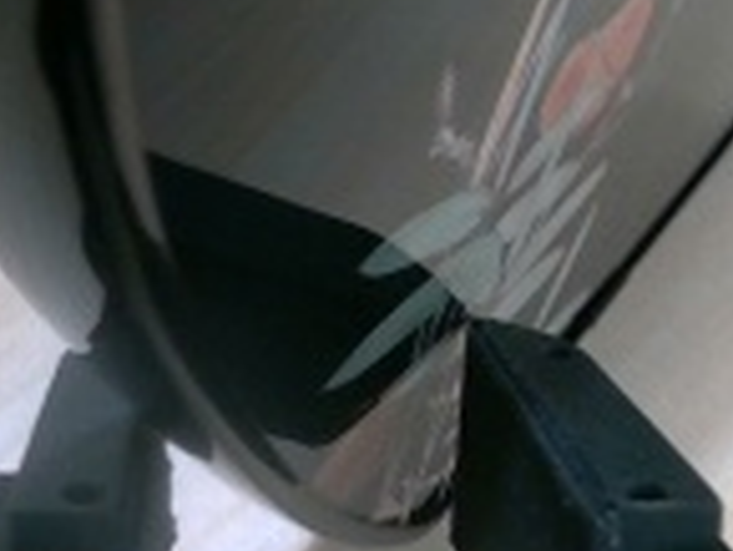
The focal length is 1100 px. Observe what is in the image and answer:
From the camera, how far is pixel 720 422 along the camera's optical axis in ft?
0.562

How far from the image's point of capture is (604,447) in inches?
3.28

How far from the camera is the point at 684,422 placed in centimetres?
17.0

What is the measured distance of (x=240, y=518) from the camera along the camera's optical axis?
0.469 ft

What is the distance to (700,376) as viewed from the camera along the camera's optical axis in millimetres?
175

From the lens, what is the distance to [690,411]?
0.561 ft

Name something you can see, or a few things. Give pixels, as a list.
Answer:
- glossy black flower-painted tray [351,118]

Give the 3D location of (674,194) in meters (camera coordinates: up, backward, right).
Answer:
(0.012, -0.184, 0.048)

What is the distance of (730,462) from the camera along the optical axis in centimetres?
16.8

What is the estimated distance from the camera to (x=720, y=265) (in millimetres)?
189
